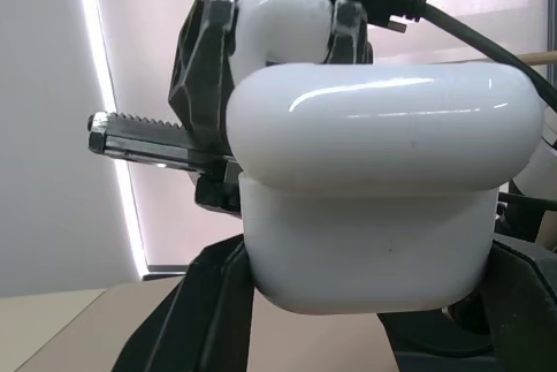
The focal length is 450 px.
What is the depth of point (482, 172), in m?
0.072
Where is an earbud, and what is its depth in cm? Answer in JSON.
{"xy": [283, 17], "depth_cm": 9.0}
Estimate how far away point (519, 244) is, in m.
0.084
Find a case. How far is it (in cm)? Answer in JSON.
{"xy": [374, 188], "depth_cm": 7.3}
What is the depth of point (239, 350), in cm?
8.1
